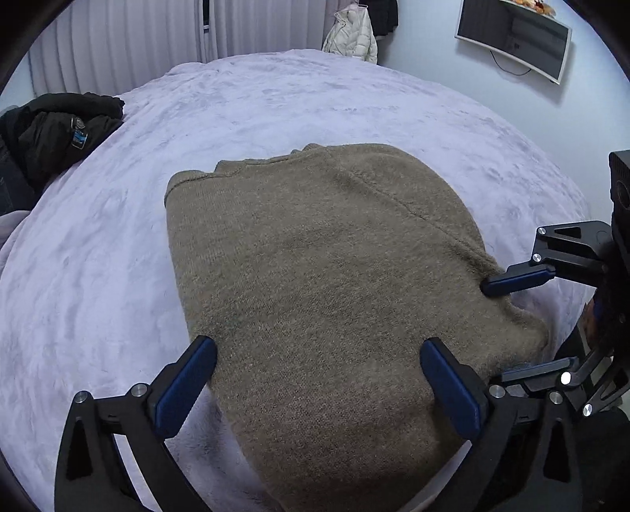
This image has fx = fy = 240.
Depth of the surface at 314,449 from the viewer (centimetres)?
7.7 centimetres

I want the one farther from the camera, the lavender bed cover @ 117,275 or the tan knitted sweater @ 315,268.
the lavender bed cover

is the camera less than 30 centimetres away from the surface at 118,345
yes

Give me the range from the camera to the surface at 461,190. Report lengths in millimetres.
229 millimetres

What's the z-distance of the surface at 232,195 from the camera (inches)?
6.6 inches

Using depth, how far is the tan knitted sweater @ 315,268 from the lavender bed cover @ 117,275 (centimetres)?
17.4 centimetres

